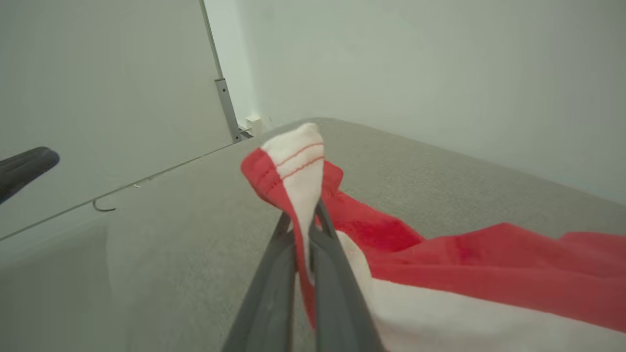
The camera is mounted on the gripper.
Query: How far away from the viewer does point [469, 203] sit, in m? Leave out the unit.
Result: 0.259
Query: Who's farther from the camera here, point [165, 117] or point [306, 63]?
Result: point [165, 117]
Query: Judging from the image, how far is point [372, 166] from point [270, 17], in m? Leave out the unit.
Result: 0.738
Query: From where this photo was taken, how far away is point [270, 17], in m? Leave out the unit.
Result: 0.792
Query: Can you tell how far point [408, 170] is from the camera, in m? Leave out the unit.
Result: 0.337
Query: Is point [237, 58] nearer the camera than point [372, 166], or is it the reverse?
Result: point [372, 166]
